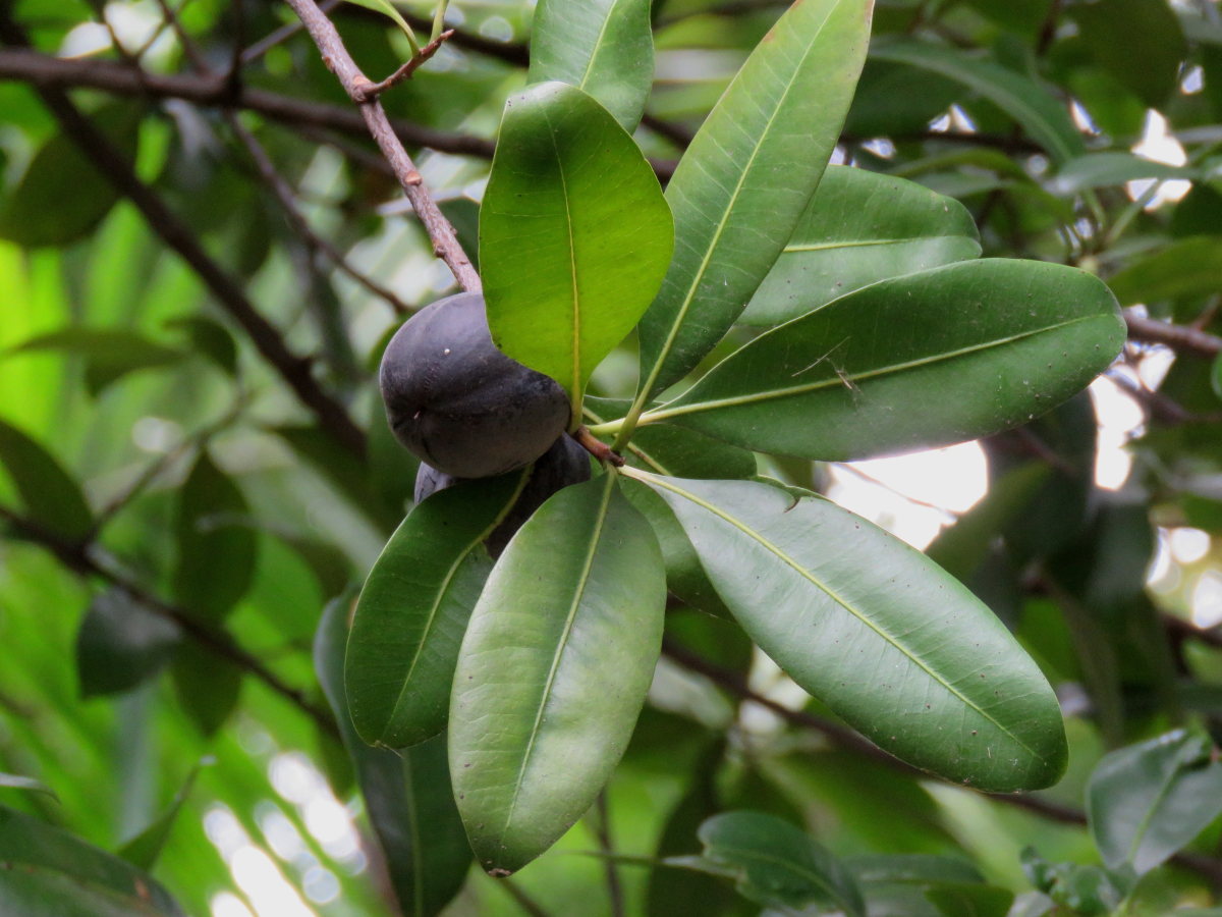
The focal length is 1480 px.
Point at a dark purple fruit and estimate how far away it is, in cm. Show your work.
Pixel: (466, 393)
Edges: (396, 332), (540, 454)
Apparent size = √((540 − 396)² + (454 − 332)²) = 189 px
Real size ≈ 3.8 cm
Depth = focal length × real size ÷ apparent size = 1480 × 3.8 ÷ 189 = 29.8 cm
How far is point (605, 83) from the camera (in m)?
0.336
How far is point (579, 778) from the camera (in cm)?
28.2
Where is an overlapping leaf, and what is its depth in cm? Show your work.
Pixel: (910, 362)
Edges: (643, 421), (1116, 314)
Apparent size = √((1116 − 643)² + (421 − 314)²) = 485 px
Real size ≈ 10.2 cm
Depth = focal length × real size ÷ apparent size = 1480 × 10.2 ÷ 485 = 31.1 cm
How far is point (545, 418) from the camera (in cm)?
30.3
